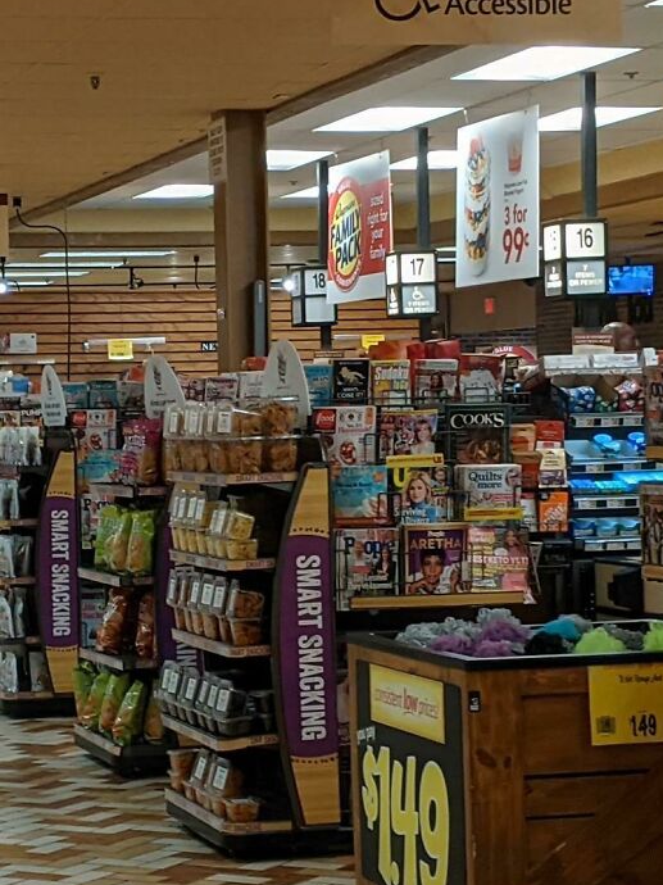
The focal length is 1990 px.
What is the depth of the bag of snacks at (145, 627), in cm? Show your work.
Edge pixels: (144, 594), (144, 661)
Actual size: about 28.8 cm
Apparent size = 661 - 594 = 67 px
Depth = focal length * actual size / apparent size = 1990 * 28.8 / 67 = 855.4 cm
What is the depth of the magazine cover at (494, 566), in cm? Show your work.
Edge pixels: (500, 524), (500, 593)
Actual size: about 26.0 cm
Apparent size = 593 - 524 = 69 px
Depth = focal length * actual size / apparent size = 1990 * 26.0 / 69 = 749.9 cm
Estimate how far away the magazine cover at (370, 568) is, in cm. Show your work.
Edge pixels: (342, 528), (342, 609)
Actual size: about 29.7 cm
Apparent size = 609 - 528 = 81 px
Depth = focal length * actual size / apparent size = 1990 * 29.7 / 81 = 729.7 cm
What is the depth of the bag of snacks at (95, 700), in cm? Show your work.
Edge pixels: (103, 670), (88, 729)
Actual size: about 27.2 cm
Apparent size = sqrt((103 - 88)^2 + (729 - 670)^2) = 61 px
Depth = focal length * actual size / apparent size = 1990 * 27.2 / 61 = 887.3 cm
